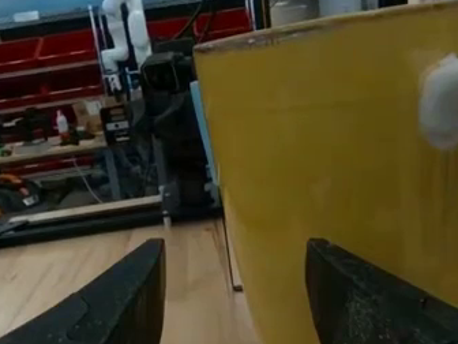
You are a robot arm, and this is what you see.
[INFO] wrist-cam vertical offset from the gripper axis to the yellow mug at pixel (x=334, y=174): up 0.018 m
[INFO] the yellow mug at pixel (x=334, y=174) offset left or right of the jaws: right 0.025 m
[INFO] depth at the yellow mug at pixel (x=334, y=174): 0.119 m
